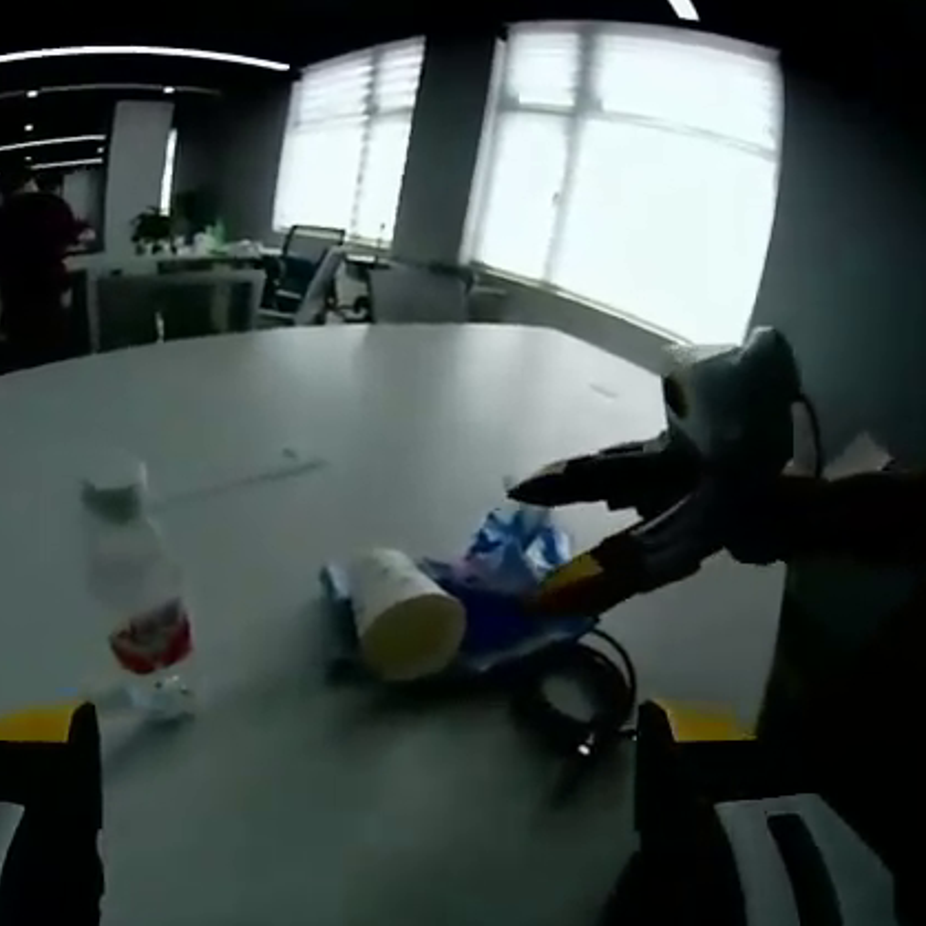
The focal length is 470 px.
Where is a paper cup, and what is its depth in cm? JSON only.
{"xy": [409, 624], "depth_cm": 29.2}
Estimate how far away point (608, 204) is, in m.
2.025
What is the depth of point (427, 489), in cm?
52.5
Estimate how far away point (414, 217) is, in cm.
295.1
